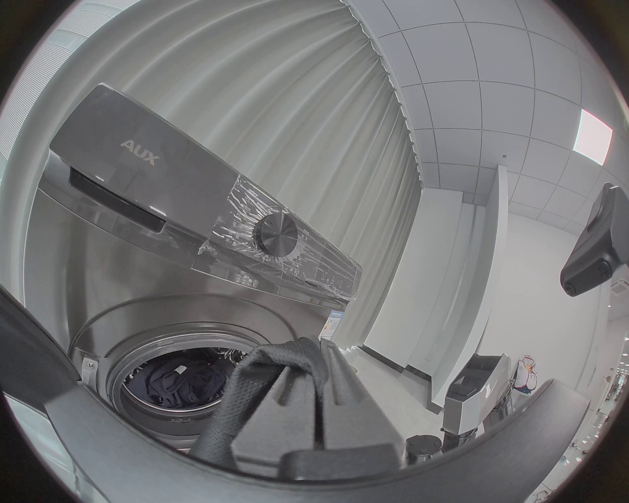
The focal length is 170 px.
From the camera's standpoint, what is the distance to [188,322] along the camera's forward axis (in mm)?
182

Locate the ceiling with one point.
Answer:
(498, 78)

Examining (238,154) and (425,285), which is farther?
(425,285)

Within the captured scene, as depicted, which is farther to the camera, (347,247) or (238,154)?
(347,247)

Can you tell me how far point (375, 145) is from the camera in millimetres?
1259

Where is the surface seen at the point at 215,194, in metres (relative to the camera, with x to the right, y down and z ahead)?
(-0.106, -0.061, 0.162)

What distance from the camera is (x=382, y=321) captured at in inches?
89.20

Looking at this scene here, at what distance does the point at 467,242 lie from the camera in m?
2.05

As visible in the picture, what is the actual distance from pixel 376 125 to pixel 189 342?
174.0cm

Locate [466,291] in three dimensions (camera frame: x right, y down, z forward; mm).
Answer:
(2179, 584, 1888)

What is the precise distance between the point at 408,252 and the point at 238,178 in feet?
8.85

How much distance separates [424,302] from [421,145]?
86.45 inches

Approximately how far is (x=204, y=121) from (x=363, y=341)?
2789 millimetres

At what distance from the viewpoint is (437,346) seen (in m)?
1.87

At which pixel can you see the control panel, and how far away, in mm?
[197, 196], 148 mm

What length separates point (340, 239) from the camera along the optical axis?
122.6 cm

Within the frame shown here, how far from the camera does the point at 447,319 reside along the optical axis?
75.15 inches

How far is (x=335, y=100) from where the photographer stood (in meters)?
0.85

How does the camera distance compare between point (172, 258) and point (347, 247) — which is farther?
point (347, 247)
